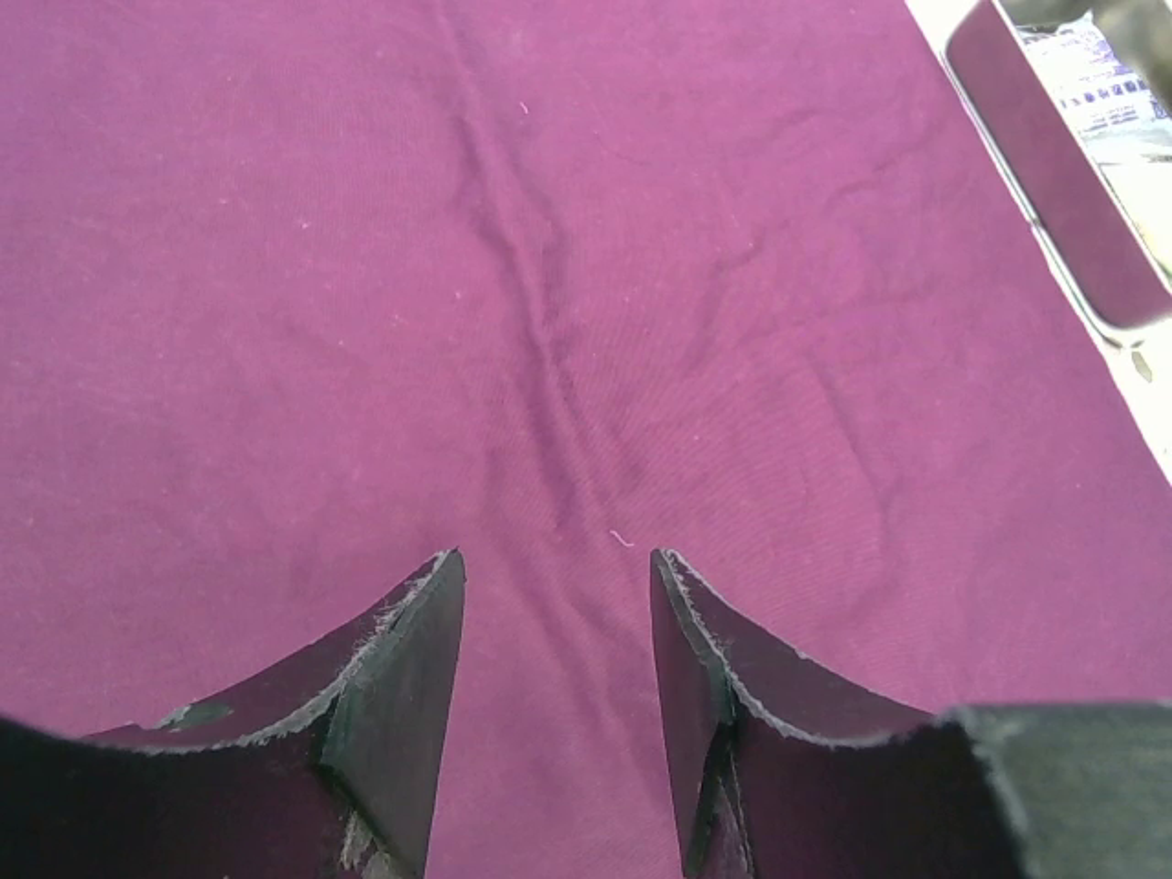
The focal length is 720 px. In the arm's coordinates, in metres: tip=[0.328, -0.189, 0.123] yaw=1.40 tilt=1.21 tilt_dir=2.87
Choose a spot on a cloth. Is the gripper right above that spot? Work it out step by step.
Cloth: at (555, 288)
Spot straight below the gripper: (490, 623)
Offset right in the image ≈ 0.020 m
Offset up in the image ≈ 0.134 m
Image right, in the arm's axes = (cos(yaw), sin(yaw)) = (cos(1.40), sin(1.40)) = (0.170, 0.985)
Image up, in the arm's axes = (-sin(yaw), cos(yaw)) = (-0.985, 0.170)
Move = offset right * image right + offset up * image up = 0.020 * (0.170, 0.985) + 0.134 * (-0.985, 0.170) = (-0.129, 0.042) m
Goal = tip + move = (0.328, -0.189) + (-0.129, 0.042) = (0.199, -0.147) m
Length of the move = sqrt((-0.129)^2 + 0.042^2) = 0.136 m
Lined up (within 0.02 m)? 0.136 >= 0.02, so no
